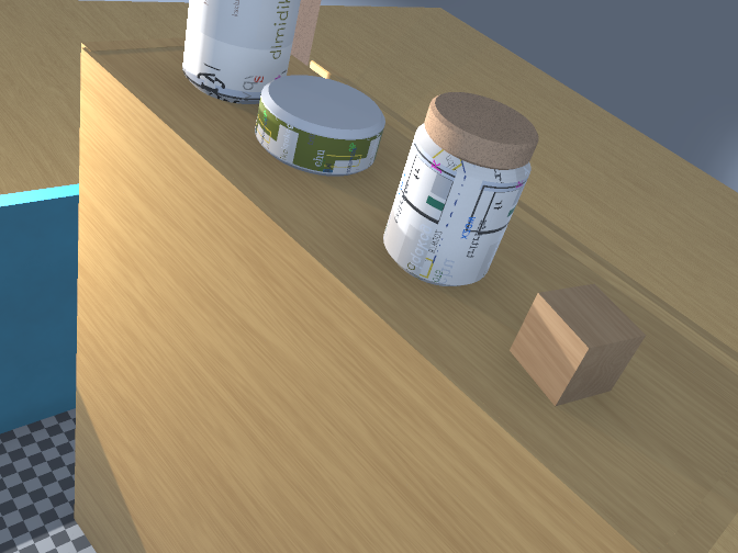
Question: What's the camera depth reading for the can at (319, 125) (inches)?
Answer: 18.0 inches

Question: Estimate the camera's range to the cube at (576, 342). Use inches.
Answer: 13.4 inches

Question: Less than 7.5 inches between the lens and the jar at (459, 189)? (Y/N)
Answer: N

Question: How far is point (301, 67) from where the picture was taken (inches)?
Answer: 24.1 inches

